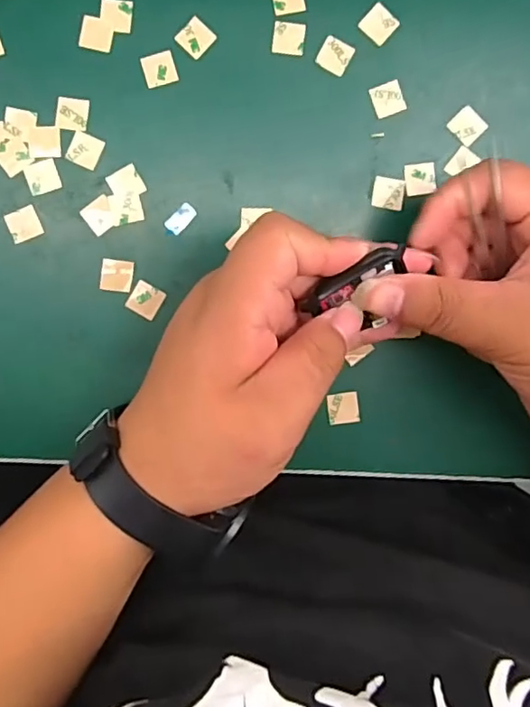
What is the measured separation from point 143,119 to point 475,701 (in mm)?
272

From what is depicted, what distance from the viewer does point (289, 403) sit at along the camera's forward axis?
8.58 inches

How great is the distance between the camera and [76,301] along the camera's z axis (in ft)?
0.907

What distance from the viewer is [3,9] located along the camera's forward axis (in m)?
0.249

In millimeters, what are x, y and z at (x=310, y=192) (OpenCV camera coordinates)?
(22, -81, 282)

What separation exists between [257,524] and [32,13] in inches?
10.80

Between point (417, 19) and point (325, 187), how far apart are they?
0.314 ft

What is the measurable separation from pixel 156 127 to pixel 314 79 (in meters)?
0.082

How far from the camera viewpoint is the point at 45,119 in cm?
26.0

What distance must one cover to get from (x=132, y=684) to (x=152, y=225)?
0.204m

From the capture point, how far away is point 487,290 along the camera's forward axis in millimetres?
240

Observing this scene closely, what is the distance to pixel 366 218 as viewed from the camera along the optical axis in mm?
290

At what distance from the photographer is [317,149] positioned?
280 millimetres

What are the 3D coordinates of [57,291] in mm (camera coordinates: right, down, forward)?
(-102, -31, 275)

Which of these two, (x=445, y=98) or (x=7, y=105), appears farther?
(x=445, y=98)

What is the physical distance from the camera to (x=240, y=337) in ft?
0.693

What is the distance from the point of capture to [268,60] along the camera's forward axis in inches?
10.61

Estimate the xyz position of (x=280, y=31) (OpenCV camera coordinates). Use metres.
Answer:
(0.008, -0.160, 0.268)

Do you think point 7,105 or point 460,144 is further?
point 460,144

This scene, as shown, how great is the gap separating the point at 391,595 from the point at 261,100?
0.235 meters
